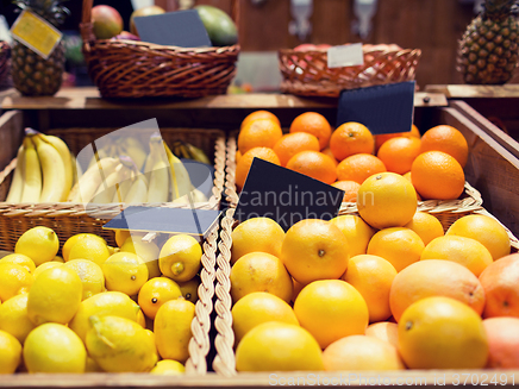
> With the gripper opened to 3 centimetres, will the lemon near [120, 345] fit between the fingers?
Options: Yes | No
No
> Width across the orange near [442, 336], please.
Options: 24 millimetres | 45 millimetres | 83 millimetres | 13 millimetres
83 millimetres
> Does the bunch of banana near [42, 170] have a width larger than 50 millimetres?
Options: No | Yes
Yes
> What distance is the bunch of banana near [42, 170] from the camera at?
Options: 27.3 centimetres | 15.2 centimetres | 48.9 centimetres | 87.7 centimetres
87.7 centimetres
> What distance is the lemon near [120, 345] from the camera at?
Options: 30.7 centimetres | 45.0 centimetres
45.0 centimetres
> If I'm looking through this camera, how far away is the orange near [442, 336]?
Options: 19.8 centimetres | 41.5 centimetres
41.5 centimetres
